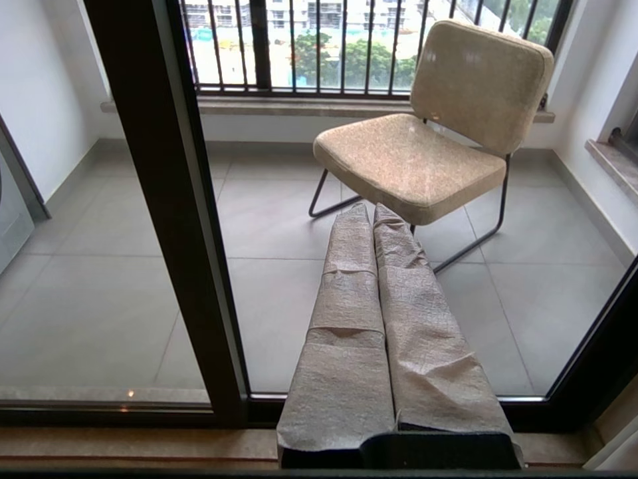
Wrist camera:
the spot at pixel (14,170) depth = 1.703 m.
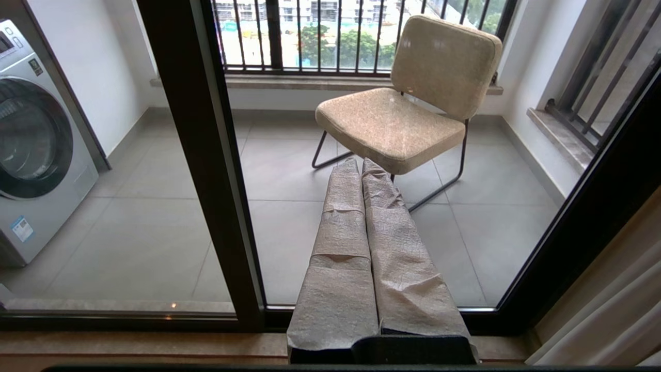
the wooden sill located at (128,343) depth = 1.203 m.
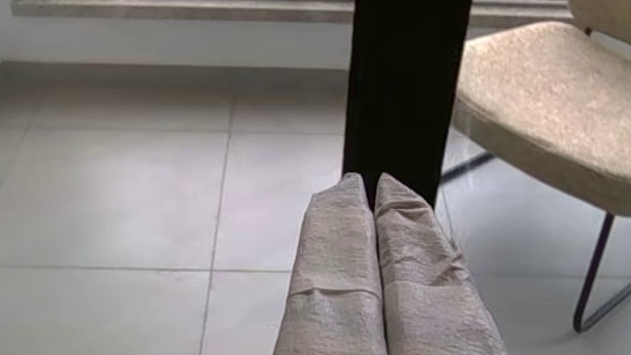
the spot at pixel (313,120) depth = 2.194 m.
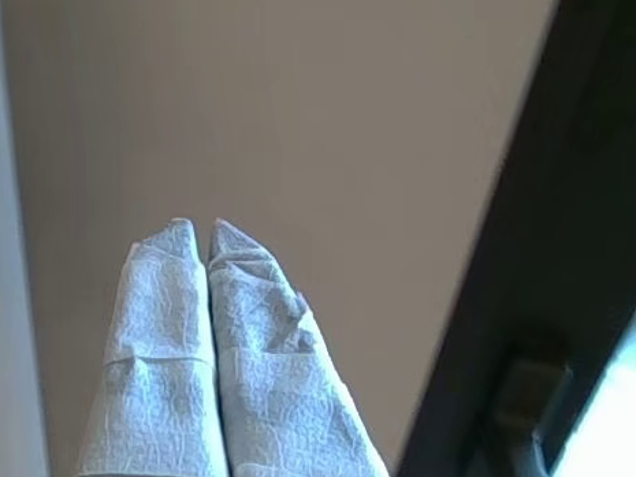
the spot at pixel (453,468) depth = 0.607 m.
